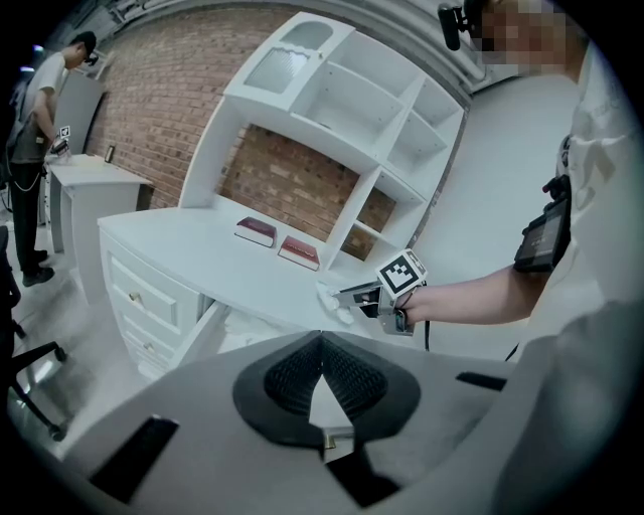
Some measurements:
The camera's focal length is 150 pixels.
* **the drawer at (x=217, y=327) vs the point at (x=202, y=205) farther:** The point at (x=202, y=205).
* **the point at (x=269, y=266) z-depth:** 0.469 m.
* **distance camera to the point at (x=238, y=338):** 0.318 m.
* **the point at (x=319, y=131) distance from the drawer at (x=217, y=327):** 0.730 m.
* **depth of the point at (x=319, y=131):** 0.493 m.
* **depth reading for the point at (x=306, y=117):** 0.626 m.
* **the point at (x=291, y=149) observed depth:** 0.741 m.
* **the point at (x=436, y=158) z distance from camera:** 0.592 m.
